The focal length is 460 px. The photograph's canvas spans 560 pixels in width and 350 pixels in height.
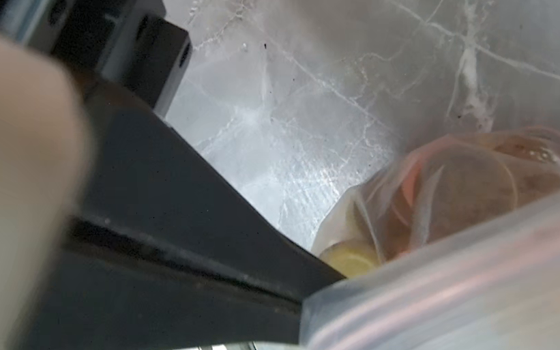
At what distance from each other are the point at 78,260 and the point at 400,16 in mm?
177

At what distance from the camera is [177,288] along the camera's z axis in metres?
0.092

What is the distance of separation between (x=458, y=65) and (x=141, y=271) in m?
0.160

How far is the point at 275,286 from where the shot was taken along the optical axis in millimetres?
101

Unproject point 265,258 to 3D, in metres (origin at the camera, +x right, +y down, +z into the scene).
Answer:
(-0.003, 0.016, 0.099)

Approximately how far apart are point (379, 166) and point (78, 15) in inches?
5.88

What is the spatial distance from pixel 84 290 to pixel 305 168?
0.162 m

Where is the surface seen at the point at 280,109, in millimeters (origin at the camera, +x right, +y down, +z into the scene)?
(1, -34, 247)

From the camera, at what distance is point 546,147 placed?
6.65 inches

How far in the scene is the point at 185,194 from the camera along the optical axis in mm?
90

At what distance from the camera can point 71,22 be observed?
98 millimetres

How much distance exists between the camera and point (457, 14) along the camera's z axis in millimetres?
194

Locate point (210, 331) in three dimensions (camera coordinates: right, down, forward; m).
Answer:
(-0.014, 0.030, 0.098)

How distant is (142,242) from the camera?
89 millimetres

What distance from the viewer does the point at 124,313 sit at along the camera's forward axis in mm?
89

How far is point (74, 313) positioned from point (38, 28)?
0.050 m

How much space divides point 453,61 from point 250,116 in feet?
0.370

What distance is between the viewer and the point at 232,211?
0.095 m
